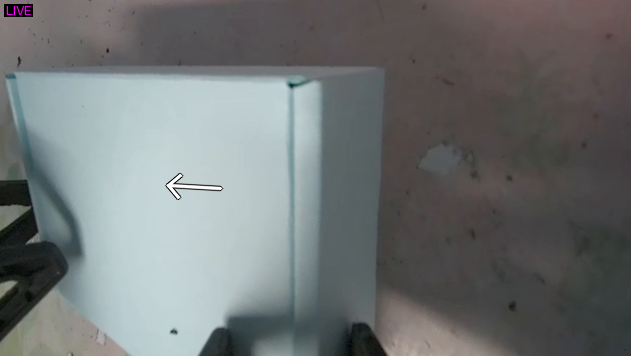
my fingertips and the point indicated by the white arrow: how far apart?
5.2 cm
